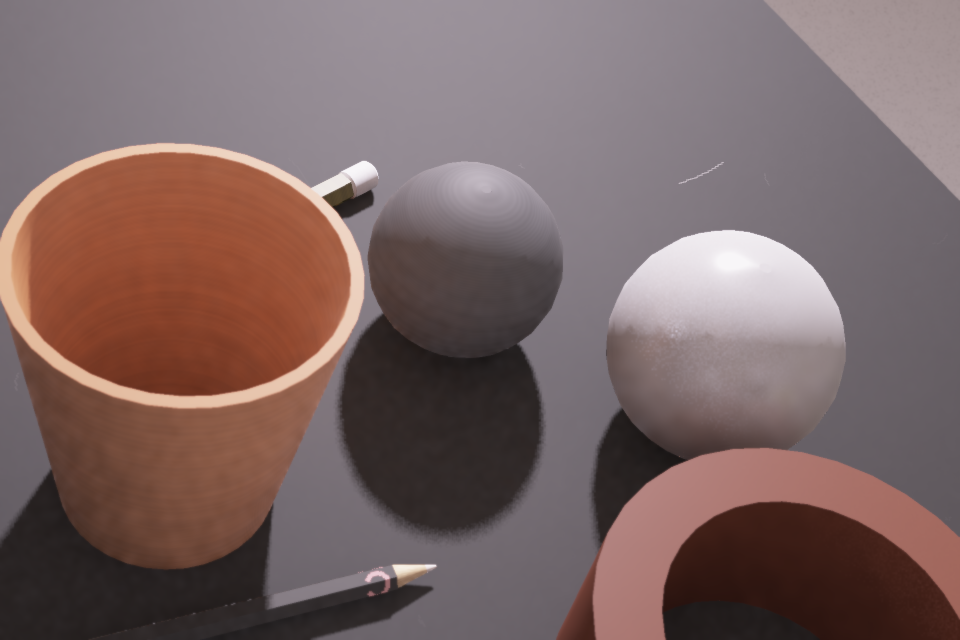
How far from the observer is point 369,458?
39.5cm

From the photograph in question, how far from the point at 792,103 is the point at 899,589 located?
0.797 ft

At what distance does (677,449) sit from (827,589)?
5.4 centimetres

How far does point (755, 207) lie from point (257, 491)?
233 millimetres

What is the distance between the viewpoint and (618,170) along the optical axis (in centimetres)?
49.9

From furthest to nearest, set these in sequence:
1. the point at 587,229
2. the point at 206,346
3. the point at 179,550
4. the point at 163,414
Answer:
1. the point at 587,229
2. the point at 206,346
3. the point at 179,550
4. the point at 163,414

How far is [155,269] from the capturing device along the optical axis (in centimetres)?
36.2

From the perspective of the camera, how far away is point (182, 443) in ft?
1.000

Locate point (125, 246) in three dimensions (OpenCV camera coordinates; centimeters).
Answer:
(-8.8, -1.8, 35.3)

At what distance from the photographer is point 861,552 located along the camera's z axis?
36.0cm

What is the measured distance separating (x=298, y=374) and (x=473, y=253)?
9.4cm

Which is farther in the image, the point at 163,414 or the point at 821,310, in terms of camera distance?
the point at 821,310

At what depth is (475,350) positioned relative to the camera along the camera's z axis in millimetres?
403

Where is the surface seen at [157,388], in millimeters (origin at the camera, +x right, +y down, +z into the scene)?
(-88, 19, 389)

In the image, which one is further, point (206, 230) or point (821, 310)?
point (821, 310)

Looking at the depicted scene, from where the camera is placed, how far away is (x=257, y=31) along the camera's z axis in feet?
1.670

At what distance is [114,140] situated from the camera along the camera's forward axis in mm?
457
